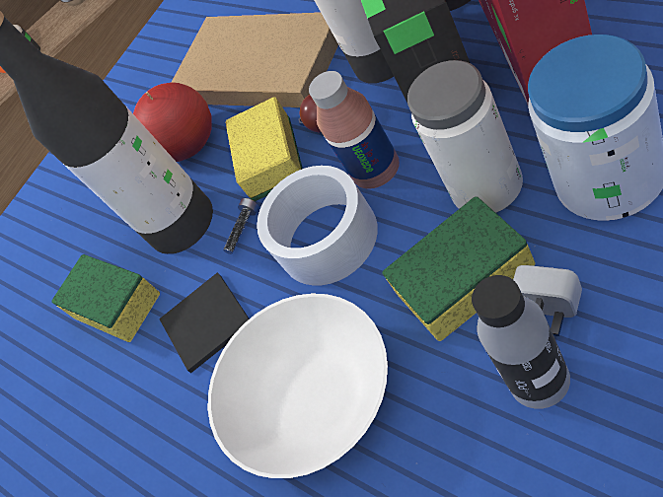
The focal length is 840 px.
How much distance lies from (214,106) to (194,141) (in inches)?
3.30

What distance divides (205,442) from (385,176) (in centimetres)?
28.4

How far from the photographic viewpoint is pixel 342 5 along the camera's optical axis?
2.520ft

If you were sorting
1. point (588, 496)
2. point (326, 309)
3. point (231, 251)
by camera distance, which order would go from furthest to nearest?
point (231, 251)
point (326, 309)
point (588, 496)

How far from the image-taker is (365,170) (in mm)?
759

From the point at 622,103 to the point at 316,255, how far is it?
269 millimetres

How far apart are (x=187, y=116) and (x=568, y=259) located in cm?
40.5

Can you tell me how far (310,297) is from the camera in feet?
2.292

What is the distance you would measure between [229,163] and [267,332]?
0.234 metres

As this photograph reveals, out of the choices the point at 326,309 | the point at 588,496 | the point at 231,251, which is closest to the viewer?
the point at 588,496

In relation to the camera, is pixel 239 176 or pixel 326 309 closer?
pixel 326 309

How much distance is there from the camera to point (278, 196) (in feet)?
2.491

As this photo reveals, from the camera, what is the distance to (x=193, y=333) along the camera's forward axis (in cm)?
76.8

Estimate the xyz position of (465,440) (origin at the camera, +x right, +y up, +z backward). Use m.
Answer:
(0.098, -0.140, -0.622)

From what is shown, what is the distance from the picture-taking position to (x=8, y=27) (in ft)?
2.107

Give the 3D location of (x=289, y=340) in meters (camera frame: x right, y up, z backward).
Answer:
(-0.036, -0.078, -0.715)

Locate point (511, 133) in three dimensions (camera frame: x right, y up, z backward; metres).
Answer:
(0.159, 0.101, -0.752)

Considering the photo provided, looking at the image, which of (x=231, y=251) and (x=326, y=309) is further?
(x=231, y=251)

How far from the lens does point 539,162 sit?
724 mm

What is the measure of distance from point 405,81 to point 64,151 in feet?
0.968

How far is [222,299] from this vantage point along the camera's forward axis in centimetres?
77.6

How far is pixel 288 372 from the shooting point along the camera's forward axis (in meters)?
0.709
